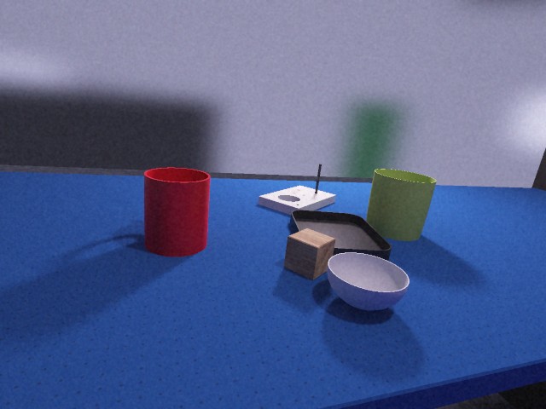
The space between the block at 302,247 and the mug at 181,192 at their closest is 12cm.
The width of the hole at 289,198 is 5cm.
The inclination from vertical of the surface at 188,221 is 0 deg.
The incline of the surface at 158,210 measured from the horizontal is 90 deg.
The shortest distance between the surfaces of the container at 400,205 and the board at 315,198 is 11cm.
